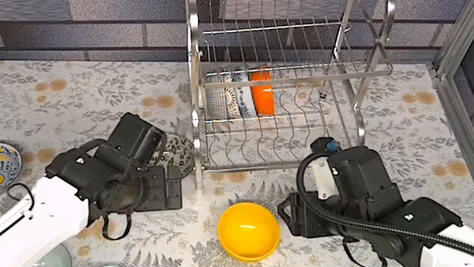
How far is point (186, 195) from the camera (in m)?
1.005
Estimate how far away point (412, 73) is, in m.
1.224
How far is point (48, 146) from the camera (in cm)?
108.6
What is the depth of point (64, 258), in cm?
87.1
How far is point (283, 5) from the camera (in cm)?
114.8
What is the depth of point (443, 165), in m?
1.061
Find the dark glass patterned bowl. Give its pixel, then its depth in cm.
(218, 97), 100.6 cm
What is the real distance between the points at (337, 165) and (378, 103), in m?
0.581
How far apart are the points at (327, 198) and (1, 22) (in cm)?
85.8
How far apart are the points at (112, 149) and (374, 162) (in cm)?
33.5
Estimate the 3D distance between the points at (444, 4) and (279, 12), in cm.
38.0
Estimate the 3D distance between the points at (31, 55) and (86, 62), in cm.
13.7
